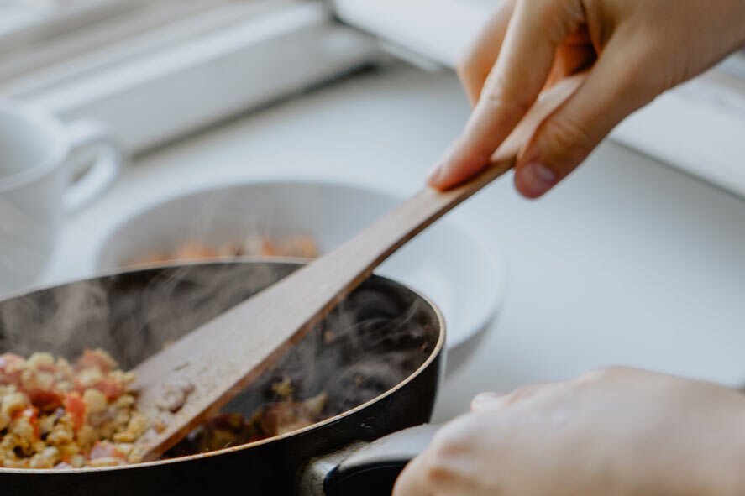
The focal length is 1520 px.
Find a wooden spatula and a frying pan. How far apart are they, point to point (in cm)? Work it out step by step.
Wooden spatula: at (292, 306), depth ≈ 62.0 cm
Frying pan: at (173, 493), depth ≈ 51.8 cm
Difference across the image ≈ 7.9 cm
Depth difference = 62.0 - 51.8 = 10.2 cm
Straight-line distance = sqrt(difference across the image^2 + depth difference^2) = sqrt(7.9^2 + 10.2^2) = 12.9 cm
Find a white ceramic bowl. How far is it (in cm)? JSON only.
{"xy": [329, 226], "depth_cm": 83.7}
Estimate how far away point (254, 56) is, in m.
0.99
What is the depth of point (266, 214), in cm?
83.8
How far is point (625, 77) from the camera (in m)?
0.63
